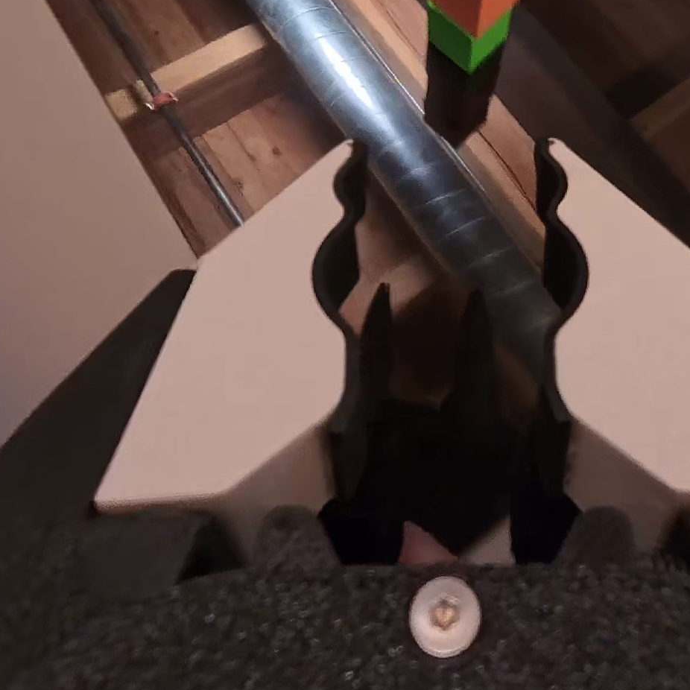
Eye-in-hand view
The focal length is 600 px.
In camera coordinates, point (51,401) has a depth of 8.4 cm.
The depth of point (201,11) is 25.1 cm.
The z-distance from the camera to point (587,396) is 7.3 cm.
